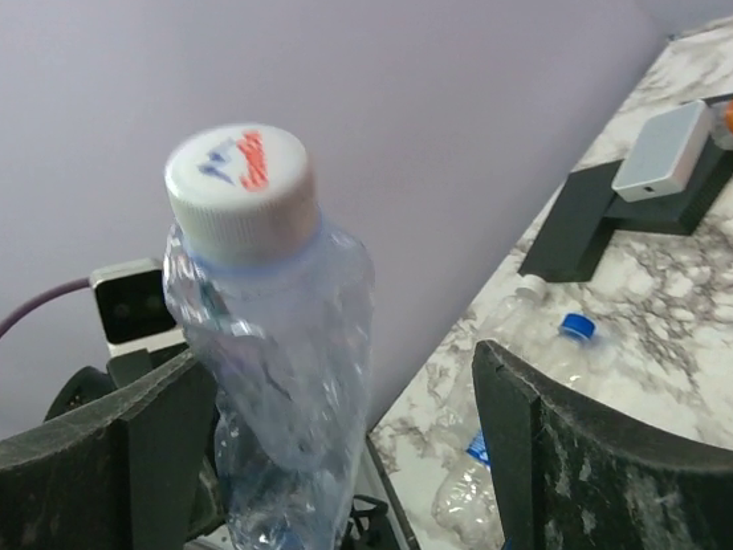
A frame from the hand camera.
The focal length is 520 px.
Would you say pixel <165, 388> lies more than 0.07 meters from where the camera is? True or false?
True
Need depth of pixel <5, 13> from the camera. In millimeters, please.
That's 583 millimeters.
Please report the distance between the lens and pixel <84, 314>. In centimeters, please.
Approximately 67.1 centimeters.
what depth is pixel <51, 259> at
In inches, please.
Maybe 25.5 inches.
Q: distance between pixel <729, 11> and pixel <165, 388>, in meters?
That's roughly 0.841 meters.
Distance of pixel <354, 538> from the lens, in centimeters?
Close to 52.8 centimeters.
